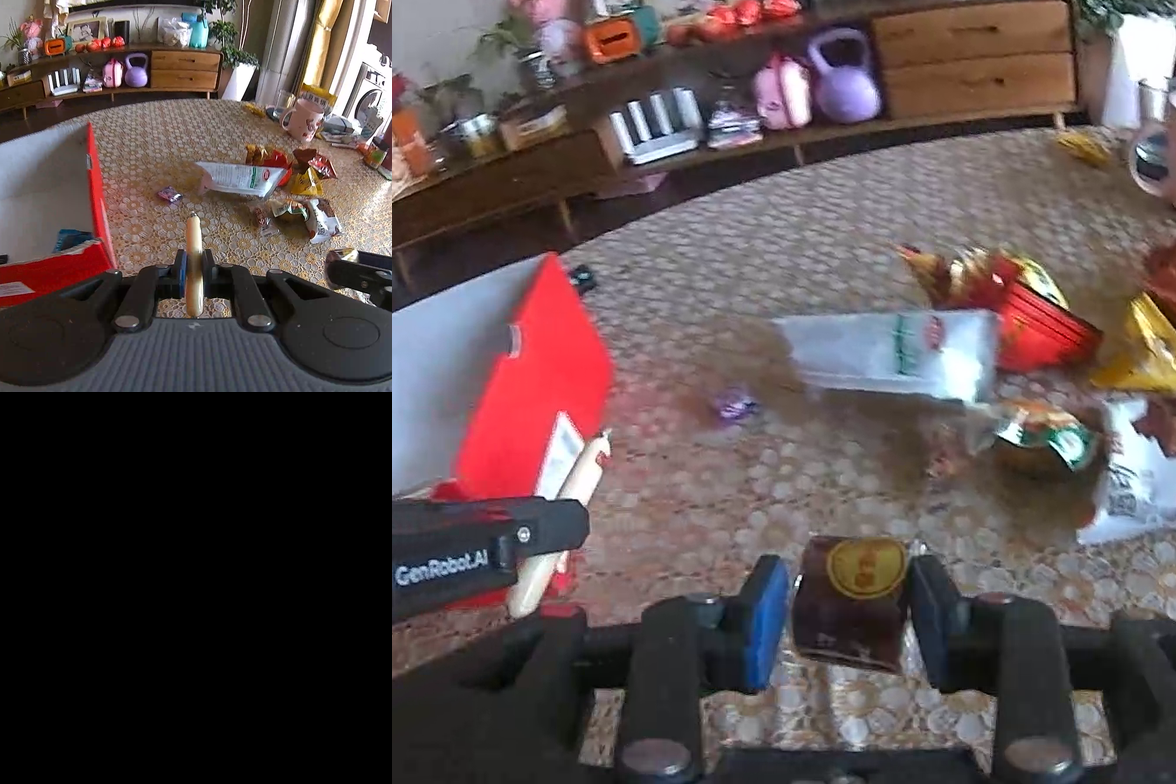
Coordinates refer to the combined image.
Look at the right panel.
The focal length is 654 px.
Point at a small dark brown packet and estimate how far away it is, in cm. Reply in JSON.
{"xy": [852, 601], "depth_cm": 13.2}
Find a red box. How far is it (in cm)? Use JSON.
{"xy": [533, 382], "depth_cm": 35.1}
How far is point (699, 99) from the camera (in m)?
1.795
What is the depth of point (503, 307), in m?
0.429
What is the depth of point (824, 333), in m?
0.351
